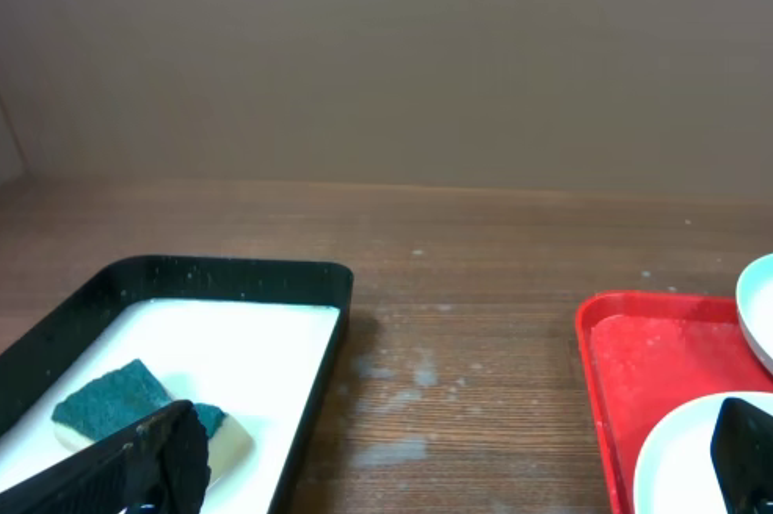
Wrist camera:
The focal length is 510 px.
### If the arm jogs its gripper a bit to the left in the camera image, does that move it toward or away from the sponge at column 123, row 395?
Toward

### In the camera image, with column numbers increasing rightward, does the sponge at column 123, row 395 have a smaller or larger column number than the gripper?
Smaller

